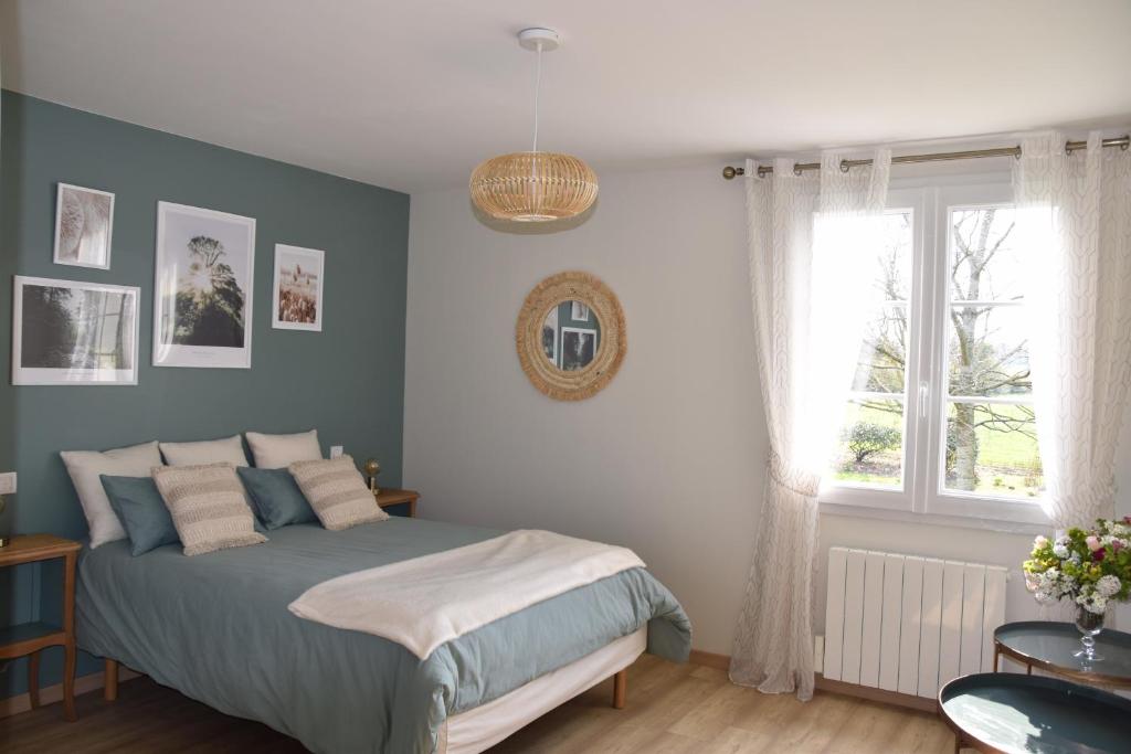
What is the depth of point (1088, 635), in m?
3.055
